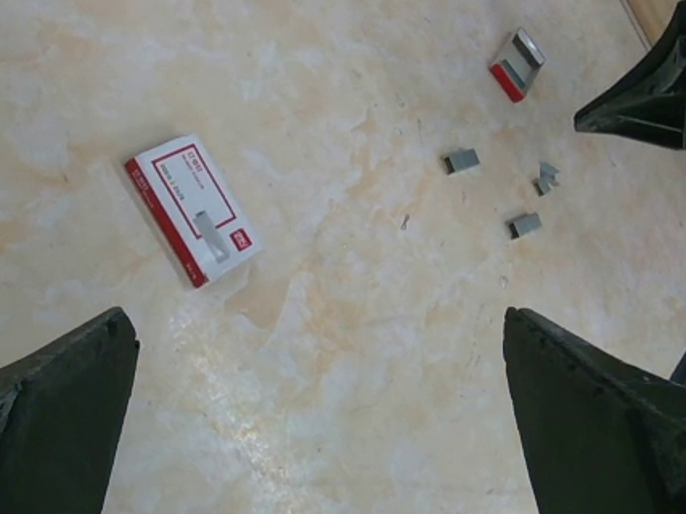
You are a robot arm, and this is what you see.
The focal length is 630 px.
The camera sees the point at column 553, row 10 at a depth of 615 mm.
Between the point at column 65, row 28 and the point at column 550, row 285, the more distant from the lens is the point at column 550, row 285.
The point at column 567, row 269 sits 505 mm from the camera.
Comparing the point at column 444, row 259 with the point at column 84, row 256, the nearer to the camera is the point at column 84, row 256.
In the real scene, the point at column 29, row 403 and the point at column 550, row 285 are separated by 441 mm, point to point.
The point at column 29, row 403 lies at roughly 94 mm from the camera.
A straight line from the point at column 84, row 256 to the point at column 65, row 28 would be 115 mm long.
